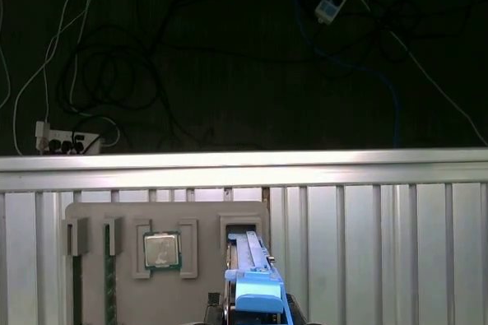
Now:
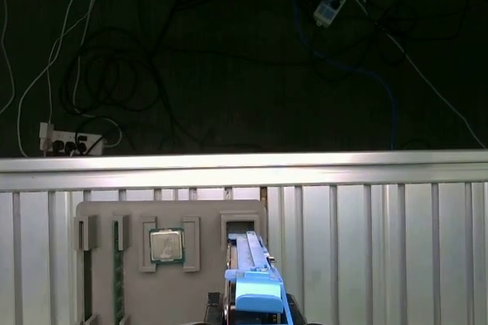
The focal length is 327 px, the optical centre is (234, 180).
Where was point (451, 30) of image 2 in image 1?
[455, 27]
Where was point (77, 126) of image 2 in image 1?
[74, 125]
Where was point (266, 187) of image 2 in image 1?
[268, 187]
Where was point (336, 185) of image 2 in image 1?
[343, 185]
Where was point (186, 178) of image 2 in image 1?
[183, 177]
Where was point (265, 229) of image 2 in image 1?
[267, 232]
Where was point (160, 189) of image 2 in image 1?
[155, 190]
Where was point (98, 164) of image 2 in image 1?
[90, 162]
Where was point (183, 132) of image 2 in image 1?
[183, 131]
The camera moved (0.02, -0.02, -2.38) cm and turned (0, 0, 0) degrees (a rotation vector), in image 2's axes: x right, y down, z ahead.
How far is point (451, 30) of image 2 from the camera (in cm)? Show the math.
In image 1: (455, 27)
Lens distortion: small
Without the rotation = (455, 27) rotated by (0, 0, 0) degrees = (455, 27)
Shift in x = 455 − 451 = 4 px, too small to triangulate
Estimated depth ≈ 121.8 cm
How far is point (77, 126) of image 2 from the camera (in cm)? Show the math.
In image 1: (74, 125)
Lens distortion: small
Without the rotation = (74, 125) rotated by (0, 0, 0) degrees = (74, 125)
Shift in x = 74 − 77 = -3 px, too small to triangulate
Estimated depth ≈ 119.4 cm
